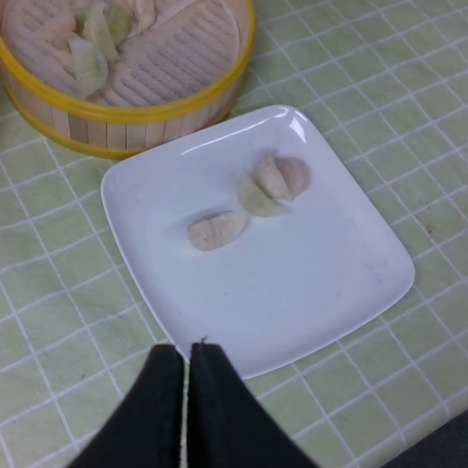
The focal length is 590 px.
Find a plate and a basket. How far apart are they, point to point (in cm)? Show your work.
Plate: pixel (266, 296), depth: about 52.6 cm
Basket: pixel (104, 130), depth: about 53.9 cm
Offset across the image: about 21.1 cm
Depth offset = 53.9 - 52.6 = 1.3 cm
Total distance = sqrt(offset across the image^2 + depth offset^2) = sqrt(21.1^2 + 1.3^2) = 21.1 cm
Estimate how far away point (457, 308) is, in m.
0.541
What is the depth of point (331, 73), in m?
0.653
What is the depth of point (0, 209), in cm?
54.0
